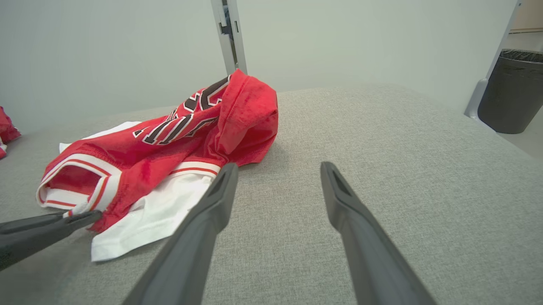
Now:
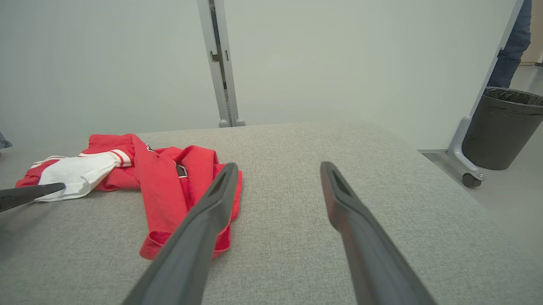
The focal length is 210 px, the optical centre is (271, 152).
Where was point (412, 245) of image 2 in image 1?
[464, 180]
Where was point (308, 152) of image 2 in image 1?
[338, 109]
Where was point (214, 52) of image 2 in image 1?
[224, 24]
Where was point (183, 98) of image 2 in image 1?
[194, 75]
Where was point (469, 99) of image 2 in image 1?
[486, 61]
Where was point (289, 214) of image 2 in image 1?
[335, 161]
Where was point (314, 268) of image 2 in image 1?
[372, 205]
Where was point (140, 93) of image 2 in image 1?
[150, 73]
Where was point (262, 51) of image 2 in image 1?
[273, 20]
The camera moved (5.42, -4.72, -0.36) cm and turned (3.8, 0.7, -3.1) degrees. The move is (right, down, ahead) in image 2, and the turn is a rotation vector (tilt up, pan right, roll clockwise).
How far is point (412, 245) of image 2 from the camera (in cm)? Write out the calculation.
In image 1: (464, 180)
Lens distortion: too large to triangulate
Depth by eye ~ 23.7 cm
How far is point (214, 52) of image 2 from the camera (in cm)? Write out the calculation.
In image 1: (224, 24)
Lens distortion: small
With the camera's turn undone = (224, 24) rotated by (-3.8, -0.7, 3.1) degrees = (229, 40)
Parallax in x = 229 - 214 = 15 px
Pixels from centre = 229 - 271 = -42 px
Depth = (focal length * move right - pixels from centre * move ahead) / parallax = (210 * 5.42 - (-42) * (-0.36)) / 15 = (1138.2 - 15.12) / 15 = 1123.08 / 15 = 74.9 cm
